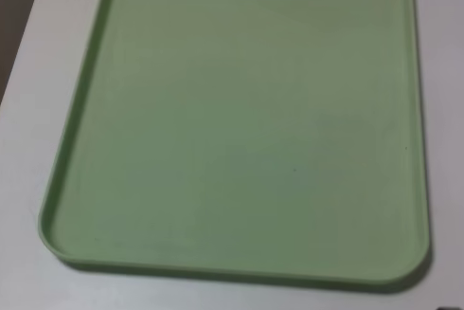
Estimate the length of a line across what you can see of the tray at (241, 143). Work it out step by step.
Real span ≈ 26.9 cm
Edge pixels: (62, 138), (422, 138)
Apparent span = 422 − 62 = 360 px
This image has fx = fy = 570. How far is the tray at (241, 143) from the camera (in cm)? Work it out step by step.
Distance = focal length × real span / apparent span = 570 × 26.9 / 360 = 42.6 cm
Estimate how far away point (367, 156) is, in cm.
41.6
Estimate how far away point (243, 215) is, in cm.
40.7
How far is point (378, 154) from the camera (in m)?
0.416
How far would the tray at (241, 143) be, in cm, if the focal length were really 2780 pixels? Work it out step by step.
Distance = focal length × real span / apparent span = 2780 × 26.9 / 360 = 207.7 cm
